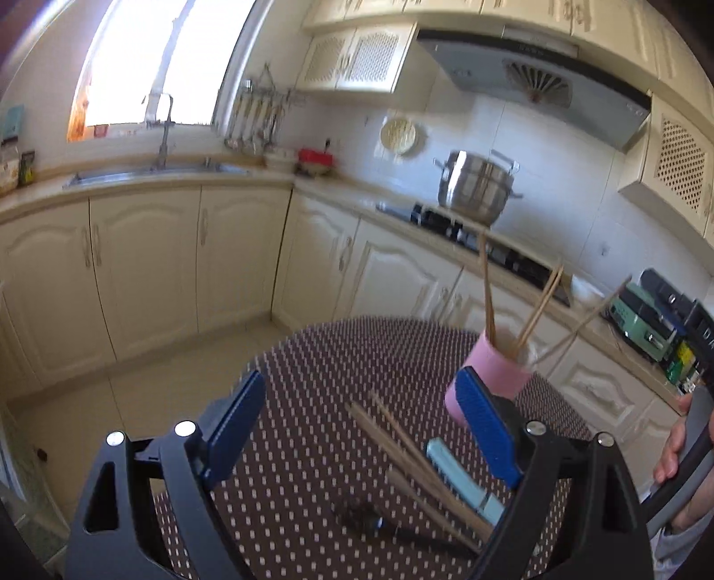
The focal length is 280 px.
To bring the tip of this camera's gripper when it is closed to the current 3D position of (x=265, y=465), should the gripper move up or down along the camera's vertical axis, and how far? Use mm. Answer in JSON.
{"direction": "down", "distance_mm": 109}

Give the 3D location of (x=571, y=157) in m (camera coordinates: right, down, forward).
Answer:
(0.953, -0.633, 0.834)

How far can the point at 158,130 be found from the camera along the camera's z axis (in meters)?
0.85

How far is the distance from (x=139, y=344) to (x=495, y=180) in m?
1.51

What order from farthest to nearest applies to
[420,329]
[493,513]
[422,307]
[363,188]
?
[363,188], [422,307], [420,329], [493,513]

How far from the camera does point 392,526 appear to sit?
171 millimetres

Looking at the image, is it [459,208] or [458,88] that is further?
[458,88]

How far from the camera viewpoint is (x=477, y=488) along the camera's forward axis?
0.689 ft

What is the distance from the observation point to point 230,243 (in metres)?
1.01

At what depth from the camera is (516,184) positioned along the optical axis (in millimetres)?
1046

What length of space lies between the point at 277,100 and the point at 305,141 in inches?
14.60

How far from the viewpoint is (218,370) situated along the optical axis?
1.04 m

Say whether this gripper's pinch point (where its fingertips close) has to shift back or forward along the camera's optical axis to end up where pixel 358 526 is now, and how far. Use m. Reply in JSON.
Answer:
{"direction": "forward", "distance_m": 0.035}

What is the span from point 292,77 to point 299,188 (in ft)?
2.97

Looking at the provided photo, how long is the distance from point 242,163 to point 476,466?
1663mm

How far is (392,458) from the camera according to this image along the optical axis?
23.6 centimetres

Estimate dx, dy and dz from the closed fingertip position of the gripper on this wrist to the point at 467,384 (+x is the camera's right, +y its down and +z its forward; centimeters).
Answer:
(4.5, 0.1, -2.6)

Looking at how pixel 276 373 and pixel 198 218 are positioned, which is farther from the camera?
pixel 198 218

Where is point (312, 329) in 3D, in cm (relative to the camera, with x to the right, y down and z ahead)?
(-6.7, 4.4, 38.7)

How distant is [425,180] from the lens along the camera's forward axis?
1.32 metres

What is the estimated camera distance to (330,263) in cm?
108.5

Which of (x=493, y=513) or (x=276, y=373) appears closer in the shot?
(x=493, y=513)

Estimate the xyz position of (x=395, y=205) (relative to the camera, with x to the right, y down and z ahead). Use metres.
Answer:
(0.153, -0.398, 1.131)

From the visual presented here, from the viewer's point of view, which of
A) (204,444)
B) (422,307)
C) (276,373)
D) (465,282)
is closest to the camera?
(204,444)

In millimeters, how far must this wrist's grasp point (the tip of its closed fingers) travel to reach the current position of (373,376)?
216

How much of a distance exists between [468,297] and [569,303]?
34.0cm

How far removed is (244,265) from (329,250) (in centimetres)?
39.5
